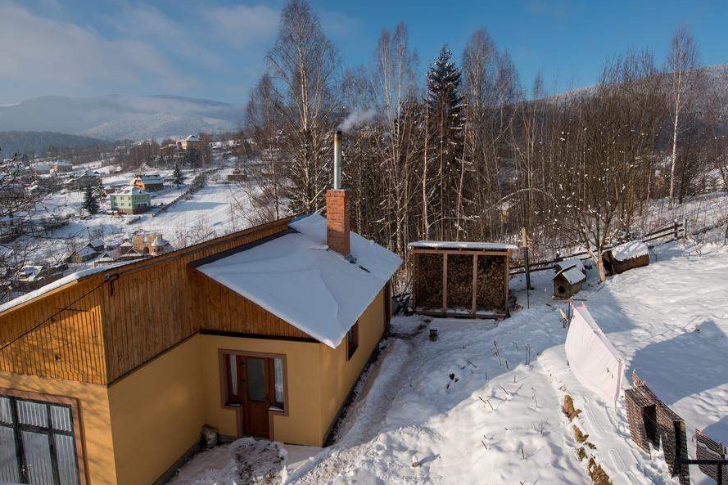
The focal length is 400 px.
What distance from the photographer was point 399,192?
63.9 ft

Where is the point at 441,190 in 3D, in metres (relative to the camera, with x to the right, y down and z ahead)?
(4.04, -2.67, 19.91)

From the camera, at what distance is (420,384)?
9778 mm

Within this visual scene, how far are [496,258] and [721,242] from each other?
11.5 metres

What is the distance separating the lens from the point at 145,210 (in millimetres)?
49155

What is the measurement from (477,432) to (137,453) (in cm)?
563

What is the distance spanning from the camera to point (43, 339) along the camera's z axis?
671 centimetres

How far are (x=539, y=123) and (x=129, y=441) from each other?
24302 millimetres

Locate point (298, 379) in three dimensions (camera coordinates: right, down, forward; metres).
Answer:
(-1.15, 2.51, 8.00)

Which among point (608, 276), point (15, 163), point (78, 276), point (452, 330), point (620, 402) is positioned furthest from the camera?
point (608, 276)

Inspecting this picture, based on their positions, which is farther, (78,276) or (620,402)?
(620,402)

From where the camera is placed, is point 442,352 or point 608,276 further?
point 608,276

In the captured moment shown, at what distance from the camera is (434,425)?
8.27m

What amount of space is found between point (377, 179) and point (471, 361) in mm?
13907

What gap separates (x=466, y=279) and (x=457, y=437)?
7353 mm

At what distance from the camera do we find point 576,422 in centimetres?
710

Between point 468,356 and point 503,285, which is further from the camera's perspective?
point 503,285

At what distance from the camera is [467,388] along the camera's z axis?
9.25 meters

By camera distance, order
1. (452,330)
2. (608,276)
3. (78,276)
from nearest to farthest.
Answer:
(78,276), (452,330), (608,276)

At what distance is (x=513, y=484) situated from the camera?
6203 mm

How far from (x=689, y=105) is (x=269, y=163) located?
2489 centimetres

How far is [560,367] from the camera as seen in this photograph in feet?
29.3

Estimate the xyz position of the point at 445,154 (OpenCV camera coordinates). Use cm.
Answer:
(430, -459, 1996)
